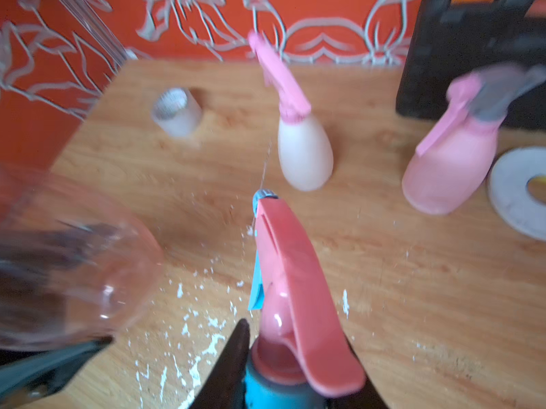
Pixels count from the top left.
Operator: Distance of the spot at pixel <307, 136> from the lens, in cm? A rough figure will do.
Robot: 28 cm
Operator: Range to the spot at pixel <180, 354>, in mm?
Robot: 338 mm
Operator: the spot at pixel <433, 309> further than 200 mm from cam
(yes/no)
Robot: Yes
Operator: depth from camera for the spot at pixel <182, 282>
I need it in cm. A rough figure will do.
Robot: 38 cm
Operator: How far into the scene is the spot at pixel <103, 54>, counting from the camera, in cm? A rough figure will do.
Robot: 70 cm
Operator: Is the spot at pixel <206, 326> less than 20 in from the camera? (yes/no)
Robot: Yes
